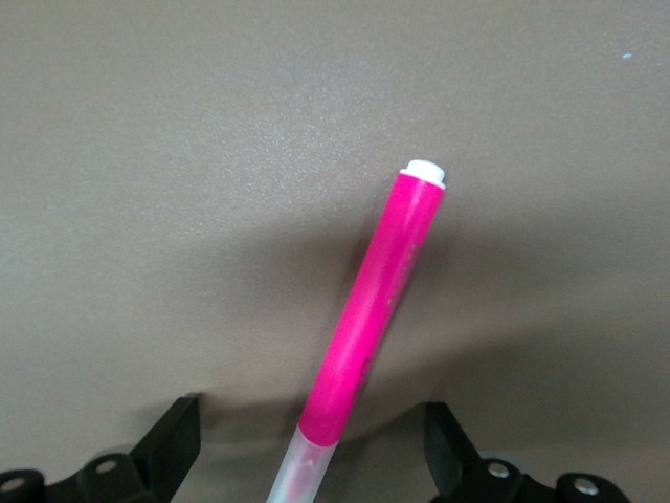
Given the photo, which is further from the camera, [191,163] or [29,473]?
[191,163]

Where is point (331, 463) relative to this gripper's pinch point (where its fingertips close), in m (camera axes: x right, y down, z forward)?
(0.008, 0.013, -0.018)

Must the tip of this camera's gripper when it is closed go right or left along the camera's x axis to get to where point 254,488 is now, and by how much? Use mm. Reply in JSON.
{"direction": "left", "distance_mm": 21}

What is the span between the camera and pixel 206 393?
5.74 inches

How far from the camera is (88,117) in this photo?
136 mm

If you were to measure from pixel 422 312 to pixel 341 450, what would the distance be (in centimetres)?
5.8

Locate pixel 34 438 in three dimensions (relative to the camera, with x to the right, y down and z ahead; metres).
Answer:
(-0.115, 0.069, 0.152)

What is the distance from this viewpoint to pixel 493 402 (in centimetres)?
14.0

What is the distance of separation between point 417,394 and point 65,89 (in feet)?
0.52

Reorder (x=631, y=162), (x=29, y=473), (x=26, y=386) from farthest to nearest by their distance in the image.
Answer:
(x=26, y=386)
(x=631, y=162)
(x=29, y=473)

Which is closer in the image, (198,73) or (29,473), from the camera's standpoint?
(29,473)

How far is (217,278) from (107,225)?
0.04m

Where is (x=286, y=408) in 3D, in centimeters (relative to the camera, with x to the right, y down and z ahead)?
(-1.9, 5.4, 14.5)

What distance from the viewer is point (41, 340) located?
0.15 meters

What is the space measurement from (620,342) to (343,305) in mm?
93

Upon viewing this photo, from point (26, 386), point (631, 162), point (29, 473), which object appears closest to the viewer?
point (29, 473)

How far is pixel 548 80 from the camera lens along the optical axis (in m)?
0.13

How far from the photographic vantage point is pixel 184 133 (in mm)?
135

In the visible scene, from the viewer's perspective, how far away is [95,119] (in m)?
0.14

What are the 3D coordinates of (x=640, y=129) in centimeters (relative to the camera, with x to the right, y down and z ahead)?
(9.4, -4.0, 12.6)

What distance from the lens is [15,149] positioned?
5.48 inches

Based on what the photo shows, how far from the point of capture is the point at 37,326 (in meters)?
0.15

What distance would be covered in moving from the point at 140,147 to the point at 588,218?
15.0 cm

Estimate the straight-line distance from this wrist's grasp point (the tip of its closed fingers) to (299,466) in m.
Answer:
0.03

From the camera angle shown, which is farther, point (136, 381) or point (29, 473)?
point (136, 381)

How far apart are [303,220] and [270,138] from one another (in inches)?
1.13

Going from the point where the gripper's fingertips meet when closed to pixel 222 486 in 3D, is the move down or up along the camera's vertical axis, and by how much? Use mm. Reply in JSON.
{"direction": "down", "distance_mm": 24}
